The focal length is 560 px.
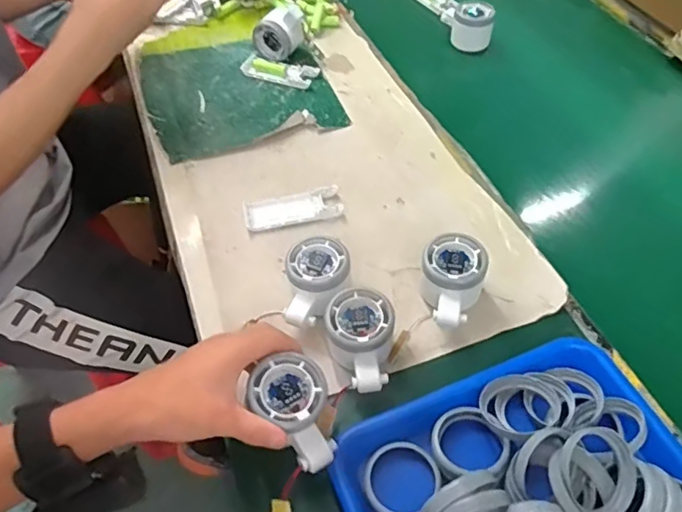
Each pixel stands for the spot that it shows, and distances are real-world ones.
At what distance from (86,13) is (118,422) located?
0.42 metres

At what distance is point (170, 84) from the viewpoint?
2.382ft

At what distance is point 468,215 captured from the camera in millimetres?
586

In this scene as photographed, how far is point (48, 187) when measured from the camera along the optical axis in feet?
2.52

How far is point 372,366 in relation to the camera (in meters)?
0.44

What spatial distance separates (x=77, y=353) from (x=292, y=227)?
335 millimetres

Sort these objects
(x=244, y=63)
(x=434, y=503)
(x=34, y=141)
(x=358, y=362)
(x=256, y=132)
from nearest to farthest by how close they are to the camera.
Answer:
(x=434, y=503) → (x=358, y=362) → (x=34, y=141) → (x=256, y=132) → (x=244, y=63)

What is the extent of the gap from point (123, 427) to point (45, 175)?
1.819 feet

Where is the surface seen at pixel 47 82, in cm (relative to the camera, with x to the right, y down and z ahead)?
(-27.3, -16.1, 51.8)

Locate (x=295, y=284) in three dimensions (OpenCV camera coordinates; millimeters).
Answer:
(-40, 25, 486)

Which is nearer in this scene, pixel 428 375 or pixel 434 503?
pixel 434 503

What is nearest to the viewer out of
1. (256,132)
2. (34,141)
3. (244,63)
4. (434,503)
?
(434,503)

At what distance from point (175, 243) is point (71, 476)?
0.878ft

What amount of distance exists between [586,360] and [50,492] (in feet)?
1.31

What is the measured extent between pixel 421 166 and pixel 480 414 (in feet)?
0.98

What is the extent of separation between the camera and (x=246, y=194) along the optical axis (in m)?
0.60

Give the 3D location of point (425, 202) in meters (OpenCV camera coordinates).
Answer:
(0.091, -0.058, 0.601)

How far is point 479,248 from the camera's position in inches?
19.62

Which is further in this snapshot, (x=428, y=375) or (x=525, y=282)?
(x=525, y=282)

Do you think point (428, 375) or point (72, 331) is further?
point (72, 331)

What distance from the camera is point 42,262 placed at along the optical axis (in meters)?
0.70

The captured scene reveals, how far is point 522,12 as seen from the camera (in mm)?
1050

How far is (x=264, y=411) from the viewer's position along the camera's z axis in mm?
387
